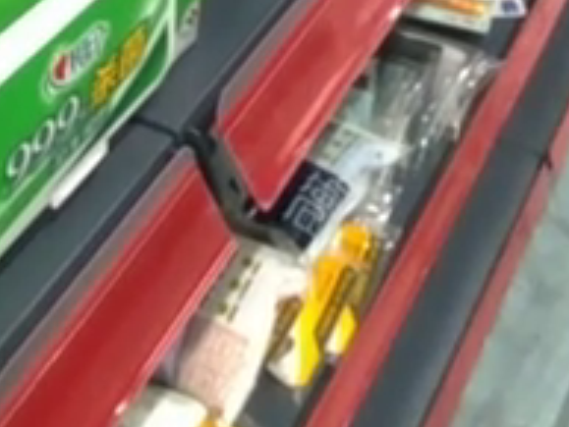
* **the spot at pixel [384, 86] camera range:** 87 centimeters
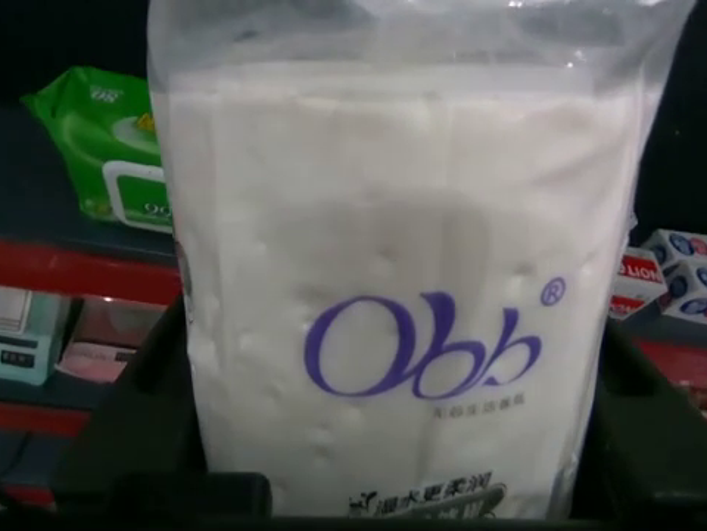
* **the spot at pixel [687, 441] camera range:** 8 centimeters
